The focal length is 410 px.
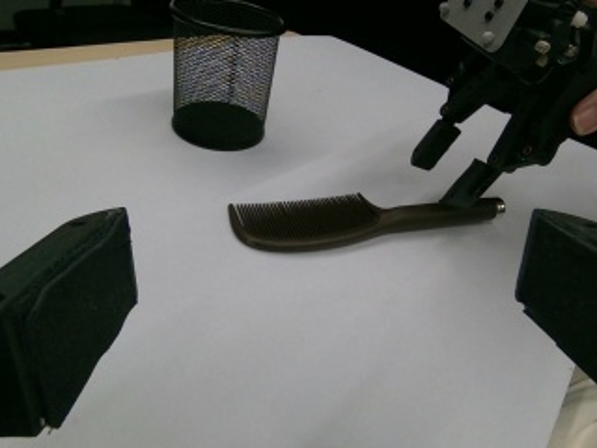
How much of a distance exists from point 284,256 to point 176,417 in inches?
4.58

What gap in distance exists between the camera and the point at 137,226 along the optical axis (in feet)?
0.838

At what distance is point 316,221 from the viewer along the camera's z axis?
0.286 metres

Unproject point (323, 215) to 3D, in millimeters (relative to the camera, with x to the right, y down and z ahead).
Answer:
(18, -6, 292)

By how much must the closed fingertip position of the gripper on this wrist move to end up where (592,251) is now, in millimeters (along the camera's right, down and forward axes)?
(44, 3, -37)

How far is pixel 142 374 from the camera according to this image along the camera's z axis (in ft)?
0.605

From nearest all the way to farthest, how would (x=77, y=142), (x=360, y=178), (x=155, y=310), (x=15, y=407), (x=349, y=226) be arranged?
(x=15, y=407) → (x=155, y=310) → (x=349, y=226) → (x=77, y=142) → (x=360, y=178)

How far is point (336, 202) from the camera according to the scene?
307 millimetres

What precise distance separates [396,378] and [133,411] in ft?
0.416

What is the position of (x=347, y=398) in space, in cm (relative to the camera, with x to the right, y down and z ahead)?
(2.4, 8.5, 19.5)

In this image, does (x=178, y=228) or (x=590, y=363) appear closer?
(x=590, y=363)

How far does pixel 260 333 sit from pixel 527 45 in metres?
0.214

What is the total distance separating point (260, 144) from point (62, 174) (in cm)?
15.9

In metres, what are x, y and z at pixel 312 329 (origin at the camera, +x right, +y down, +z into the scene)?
(0.008, 0.058, 0.223)

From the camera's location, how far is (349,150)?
0.391m

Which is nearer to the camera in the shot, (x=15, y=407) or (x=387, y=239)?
(x=15, y=407)

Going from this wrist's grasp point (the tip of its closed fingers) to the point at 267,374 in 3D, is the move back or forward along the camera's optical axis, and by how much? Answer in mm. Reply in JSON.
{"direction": "forward", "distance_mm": 85}

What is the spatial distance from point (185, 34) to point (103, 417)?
9.76 inches

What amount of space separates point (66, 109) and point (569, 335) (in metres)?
0.385

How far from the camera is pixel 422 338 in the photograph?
0.232 meters

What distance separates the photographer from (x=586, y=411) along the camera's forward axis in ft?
0.700

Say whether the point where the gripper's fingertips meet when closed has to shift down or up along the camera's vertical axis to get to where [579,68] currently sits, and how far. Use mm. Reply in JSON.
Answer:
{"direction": "up", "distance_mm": 89}

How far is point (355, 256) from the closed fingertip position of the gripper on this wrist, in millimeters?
167

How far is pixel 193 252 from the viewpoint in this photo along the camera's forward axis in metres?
0.248

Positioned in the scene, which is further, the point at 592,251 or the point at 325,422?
the point at 325,422

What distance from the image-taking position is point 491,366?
227mm

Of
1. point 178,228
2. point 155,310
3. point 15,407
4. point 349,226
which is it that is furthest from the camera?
point 349,226
